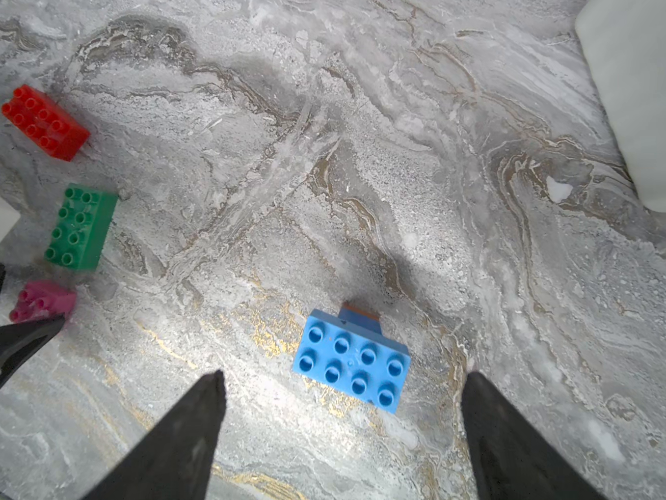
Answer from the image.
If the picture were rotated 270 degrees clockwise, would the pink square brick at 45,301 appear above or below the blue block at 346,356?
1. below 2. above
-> 1
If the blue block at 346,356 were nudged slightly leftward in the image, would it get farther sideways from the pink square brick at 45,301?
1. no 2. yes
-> 1
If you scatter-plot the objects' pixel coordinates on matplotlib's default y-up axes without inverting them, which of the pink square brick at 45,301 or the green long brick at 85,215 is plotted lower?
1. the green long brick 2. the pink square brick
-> 1
